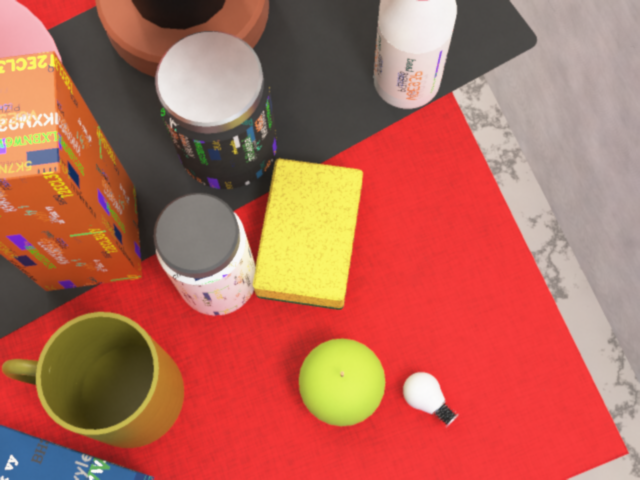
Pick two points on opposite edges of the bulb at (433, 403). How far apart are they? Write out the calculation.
True span ~ 4.3 cm
Edges: (408, 378), (451, 421)
Apparent span = sqrt((451 - 408)**2 + (421 - 378)**2) = 61 px
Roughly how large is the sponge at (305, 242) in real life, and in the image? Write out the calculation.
True span ~ 10.6 cm
Edges: (297, 303), (317, 164)
Apparent span = sqrt((317 - 297)**2 + (303 - 164)**2) = 140 px
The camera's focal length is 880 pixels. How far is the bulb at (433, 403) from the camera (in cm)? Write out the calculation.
Depth = focal length * true span / apparent span = 880 * 4.3 / 61 = 62.0 cm
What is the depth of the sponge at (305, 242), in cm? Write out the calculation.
Depth = focal length * true span / apparent span = 880 * 10.6 / 140 = 66.6 cm
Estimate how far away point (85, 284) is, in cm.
67.0
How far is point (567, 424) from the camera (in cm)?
63.7
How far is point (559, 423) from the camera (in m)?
0.638
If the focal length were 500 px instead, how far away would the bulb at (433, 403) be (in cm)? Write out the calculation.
Depth = focal length * true span / apparent span = 500 * 4.3 / 61 = 35.2 cm
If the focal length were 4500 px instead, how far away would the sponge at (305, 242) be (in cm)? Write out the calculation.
Depth = focal length * true span / apparent span = 4500 * 10.6 / 140 = 340.7 cm
